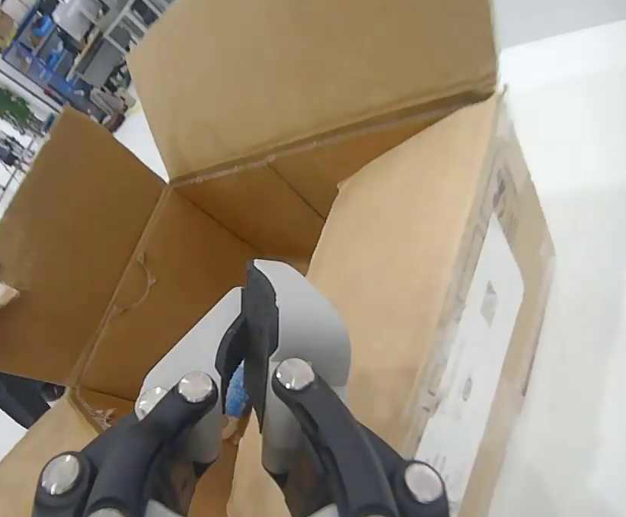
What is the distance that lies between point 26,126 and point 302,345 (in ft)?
23.201

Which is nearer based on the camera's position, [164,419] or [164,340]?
[164,419]

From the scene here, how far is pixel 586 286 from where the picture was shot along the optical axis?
255mm

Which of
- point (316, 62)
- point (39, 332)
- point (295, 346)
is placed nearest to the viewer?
point (295, 346)

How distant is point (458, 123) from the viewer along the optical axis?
182 mm

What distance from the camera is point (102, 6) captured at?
13.744 ft

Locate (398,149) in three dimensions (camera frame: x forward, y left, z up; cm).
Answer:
(21.1, -4.6, 6.0)

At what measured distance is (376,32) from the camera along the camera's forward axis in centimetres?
18.9

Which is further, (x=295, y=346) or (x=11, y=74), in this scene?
(x=11, y=74)

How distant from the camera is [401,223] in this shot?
181 mm

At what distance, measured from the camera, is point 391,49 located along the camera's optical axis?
0.620 feet

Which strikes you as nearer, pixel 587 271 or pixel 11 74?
pixel 587 271

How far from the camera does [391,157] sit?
21.3 centimetres

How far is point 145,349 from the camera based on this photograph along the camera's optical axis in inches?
13.24

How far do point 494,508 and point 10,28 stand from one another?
668.2cm

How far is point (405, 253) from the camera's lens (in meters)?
0.169

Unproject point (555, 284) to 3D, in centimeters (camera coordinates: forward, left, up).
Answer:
(26.6, -16.4, -1.8)

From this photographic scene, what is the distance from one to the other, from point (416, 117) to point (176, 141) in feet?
0.752

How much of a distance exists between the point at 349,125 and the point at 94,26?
546.6cm

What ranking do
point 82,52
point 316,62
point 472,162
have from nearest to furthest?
point 472,162 < point 316,62 < point 82,52

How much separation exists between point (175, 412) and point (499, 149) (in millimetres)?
168

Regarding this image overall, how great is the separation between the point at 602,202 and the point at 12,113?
7110 millimetres

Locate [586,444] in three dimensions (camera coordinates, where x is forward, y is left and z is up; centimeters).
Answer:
(21.5, -15.8, -10.6)
